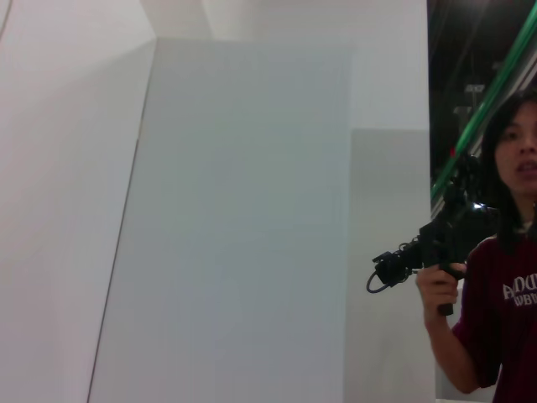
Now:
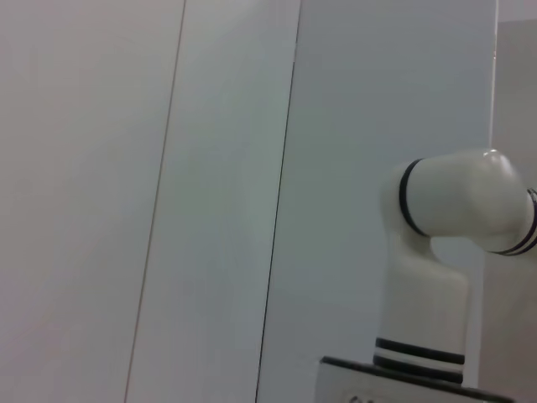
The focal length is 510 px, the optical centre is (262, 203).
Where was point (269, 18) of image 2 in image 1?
[112, 85]
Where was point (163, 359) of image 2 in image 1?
out of view
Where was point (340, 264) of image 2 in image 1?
[181, 387]
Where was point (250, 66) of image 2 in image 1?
[83, 136]
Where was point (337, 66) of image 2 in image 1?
[188, 149]
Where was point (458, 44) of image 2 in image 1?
[314, 141]
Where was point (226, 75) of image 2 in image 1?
[50, 143]
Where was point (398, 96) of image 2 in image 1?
[254, 188]
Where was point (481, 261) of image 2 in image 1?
[342, 380]
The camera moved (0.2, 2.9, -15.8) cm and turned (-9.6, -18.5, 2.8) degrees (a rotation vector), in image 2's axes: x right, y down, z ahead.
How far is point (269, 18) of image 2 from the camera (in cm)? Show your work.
Same point in image 1: (112, 85)
Lens distortion: small
With the camera's turn undone = (112, 85) rotated by (9.6, 18.5, -2.8) degrees = (270, 1)
Disparity in y = 1 - 18 = -17 px
Pixels from centre = 1 - 203 = -202 px
Depth = (focal length · move down - pixels from centre · move ahead) / disparity = (510 · 2.9 - (-202) · (-15.8)) / (-17) = (1479 - 3191.6) / (-17) = -1712.6 / (-17) = 100.7 cm
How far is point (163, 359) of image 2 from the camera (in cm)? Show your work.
Same point in image 1: out of view, so can't triangulate
Estimated depth ≈ 73.7 cm
